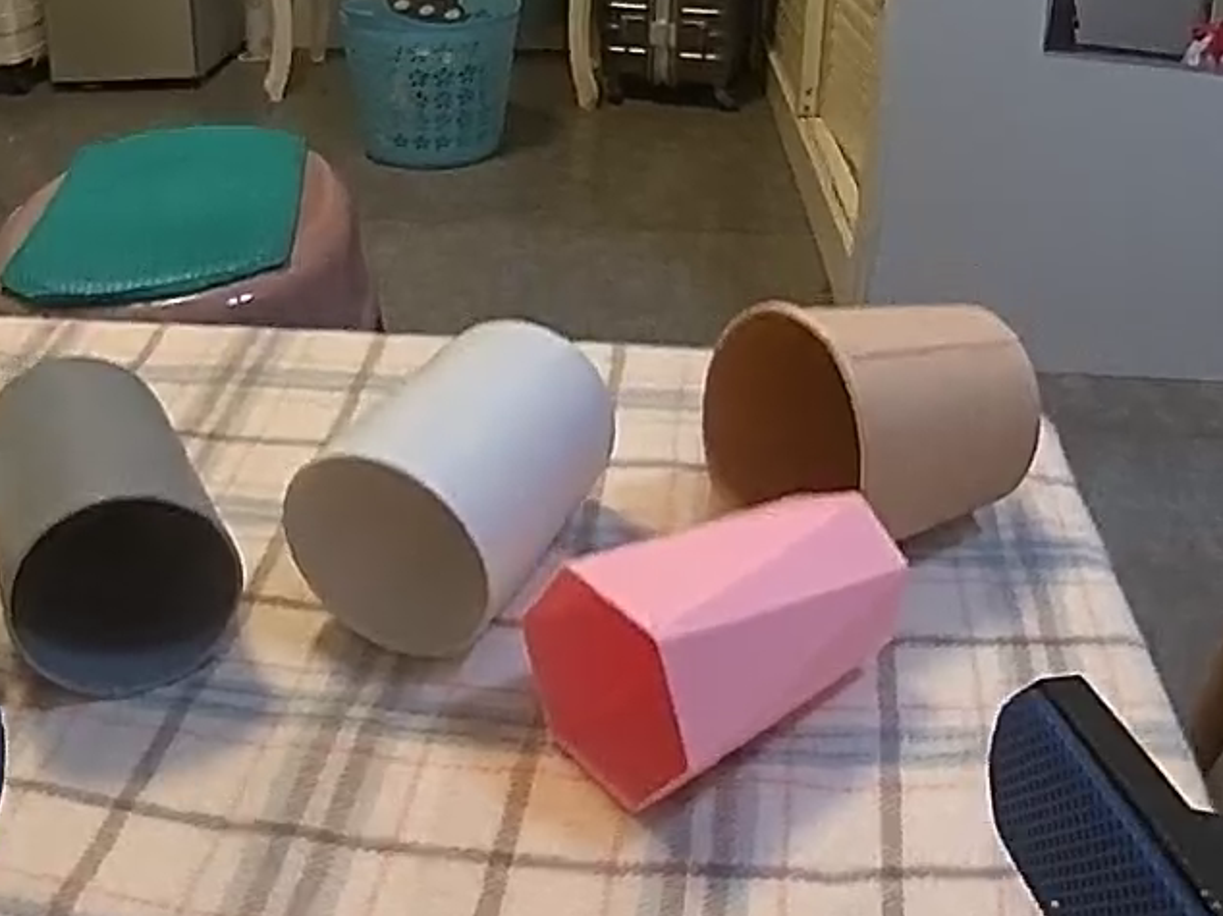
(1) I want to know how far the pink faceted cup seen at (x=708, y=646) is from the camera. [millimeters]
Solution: 274mm.
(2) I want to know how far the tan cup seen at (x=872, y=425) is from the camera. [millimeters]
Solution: 334mm.
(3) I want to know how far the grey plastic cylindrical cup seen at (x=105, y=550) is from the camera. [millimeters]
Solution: 368mm.
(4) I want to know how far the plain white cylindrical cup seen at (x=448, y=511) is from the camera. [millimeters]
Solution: 318mm.
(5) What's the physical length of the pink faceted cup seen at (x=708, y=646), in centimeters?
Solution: 10.8cm.
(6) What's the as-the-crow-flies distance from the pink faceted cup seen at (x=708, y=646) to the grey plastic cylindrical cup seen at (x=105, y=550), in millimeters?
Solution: 202mm.
